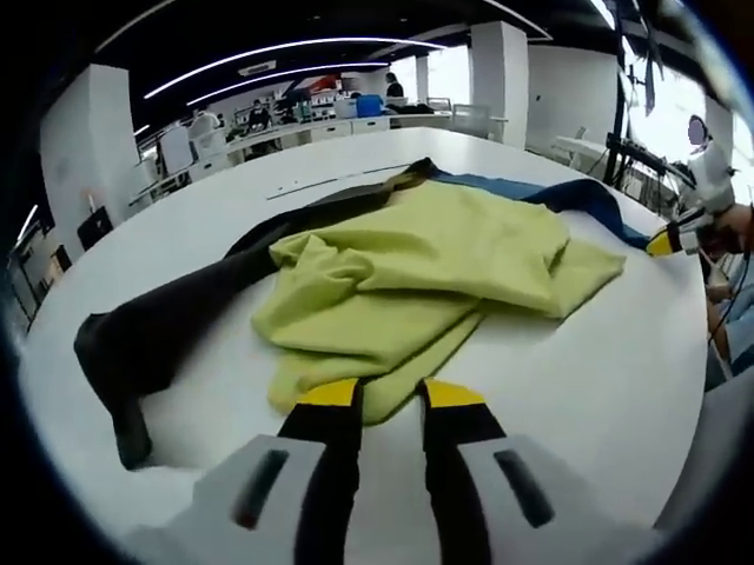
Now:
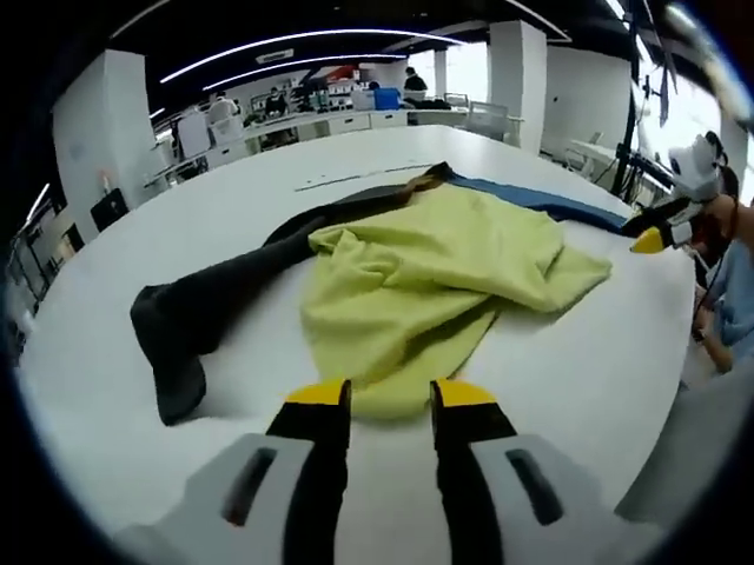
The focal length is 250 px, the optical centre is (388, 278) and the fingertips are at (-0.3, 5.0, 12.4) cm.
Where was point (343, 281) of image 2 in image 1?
[308, 291]
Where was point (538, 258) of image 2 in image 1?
[541, 254]
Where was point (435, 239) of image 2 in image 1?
[416, 240]
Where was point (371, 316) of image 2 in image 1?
[342, 327]
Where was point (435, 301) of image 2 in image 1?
[415, 309]
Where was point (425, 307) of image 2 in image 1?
[404, 316]
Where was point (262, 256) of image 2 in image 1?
[219, 269]
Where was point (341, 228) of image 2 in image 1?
[308, 235]
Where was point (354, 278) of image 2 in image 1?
[320, 287]
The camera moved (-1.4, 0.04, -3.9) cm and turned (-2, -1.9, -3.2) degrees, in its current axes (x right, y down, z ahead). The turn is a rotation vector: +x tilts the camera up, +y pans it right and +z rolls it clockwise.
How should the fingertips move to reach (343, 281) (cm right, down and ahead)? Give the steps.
Match in image 1: (308, 291)
Lens distortion: too large to triangulate
Estimated depth ≈ 20.9 cm
Right of the camera = (x - centre x) × depth / focal length = (343 - 388) × 20.9 / 250 = -3.8 cm
Down from the camera = (y - centre y) × depth / focal length = (281 - 278) × 20.9 / 250 = 0.3 cm
Offset = (right, down, depth) - fingertips = (-3.8, 0.3, 20.9) - (-0.3, 5.0, 12.4) = (-3.5, -4.7, 8.5) cm
Between the fingers? no
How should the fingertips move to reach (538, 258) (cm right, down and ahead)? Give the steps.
Match in image 1: (541, 254)
Lens distortion: too large to triangulate
Estimated depth ≈ 23.0 cm
Right of the camera ≈ 16.0 cm
Down from the camera ≈ -2.2 cm
Offset = (right, down, depth) - fingertips = (16.0, -2.2, 23.0) - (-0.3, 5.0, 12.4) = (16.3, -7.2, 10.6) cm
Between the fingers? no
